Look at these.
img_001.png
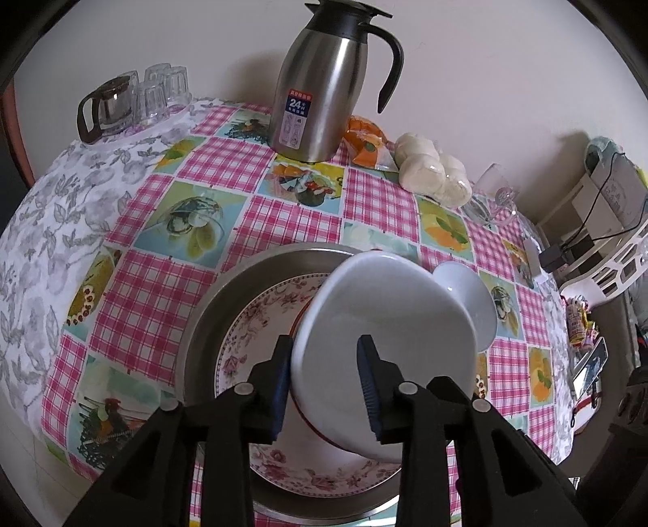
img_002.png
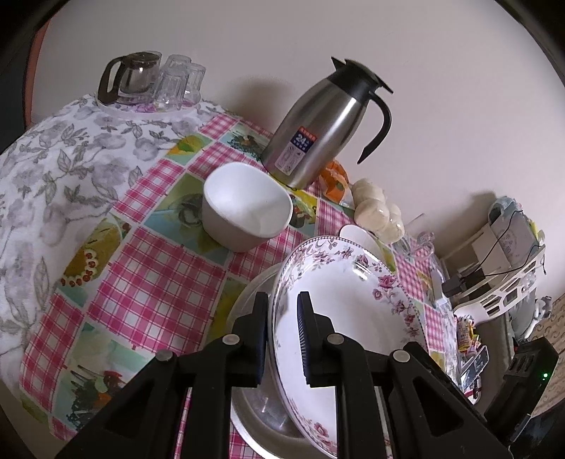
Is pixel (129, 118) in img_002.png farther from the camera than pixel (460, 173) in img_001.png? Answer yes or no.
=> No
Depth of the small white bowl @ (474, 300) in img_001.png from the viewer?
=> 281 millimeters
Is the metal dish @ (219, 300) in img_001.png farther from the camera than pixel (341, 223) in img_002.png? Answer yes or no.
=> No
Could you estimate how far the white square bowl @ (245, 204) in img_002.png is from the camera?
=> 309 millimeters
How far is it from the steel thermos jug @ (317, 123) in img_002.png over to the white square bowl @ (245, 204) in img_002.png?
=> 185 millimeters
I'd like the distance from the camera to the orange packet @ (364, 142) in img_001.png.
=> 369 millimeters
